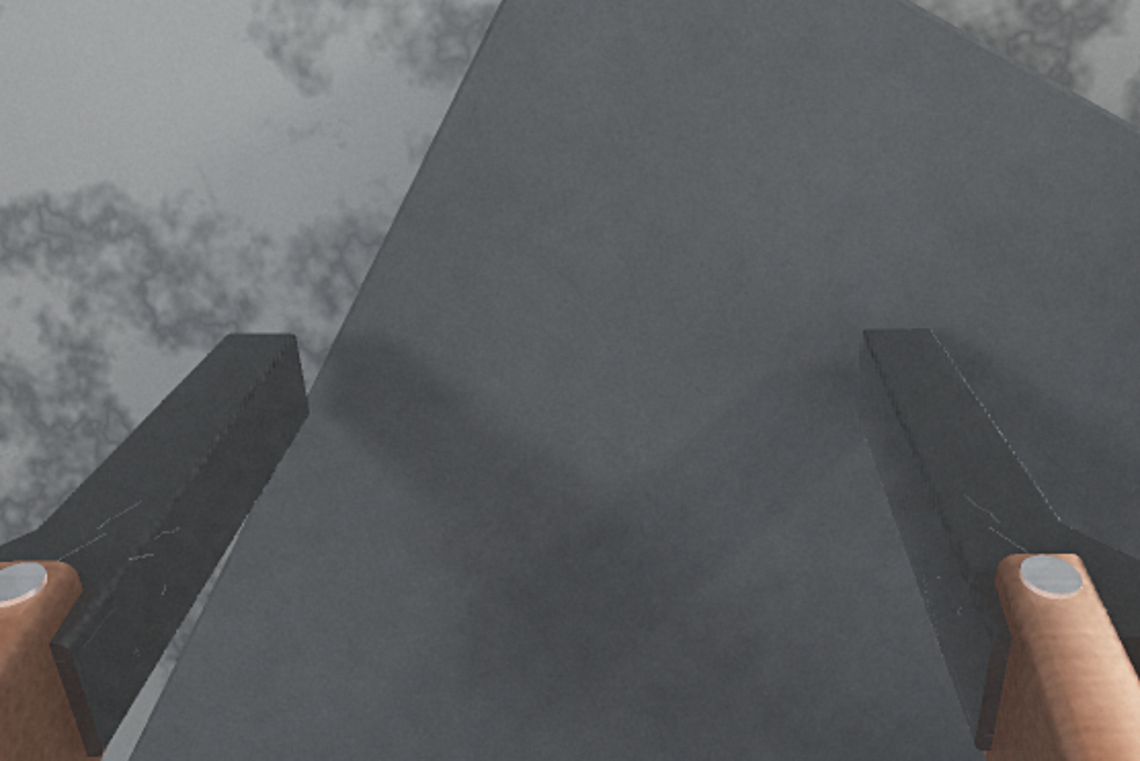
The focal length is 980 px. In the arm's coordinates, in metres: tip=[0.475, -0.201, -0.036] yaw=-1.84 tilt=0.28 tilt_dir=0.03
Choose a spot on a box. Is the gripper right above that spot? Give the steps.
Box: pixel (677, 392)
Spot straight below the gripper: (590, 358)
Gap right in the image ≈ 0.012 m
Gap up in the image ≈ -0.004 m
Image right, in the arm's axes = (cos(yaw), sin(yaw)) = (cos(-1.84), sin(-1.84)) = (-0.266, -0.964)
Image up, in the arm's axes = (-sin(yaw), cos(yaw)) = (0.964, -0.266)
Move = gap right × image right + gap up × image up = 0.012 × (-0.266, -0.964) + (-0.004) × (0.964, -0.266) = (-0.007, -0.011) m
Target = tip + move = (0.475, -0.201) + (-0.007, -0.011) = (0.468, -0.212) m
Length of the move = √((-0.007)² + (-0.011)²) = 0.013 m
Lined up (within 0.02 m)? 0.013 < 0.02, so yes
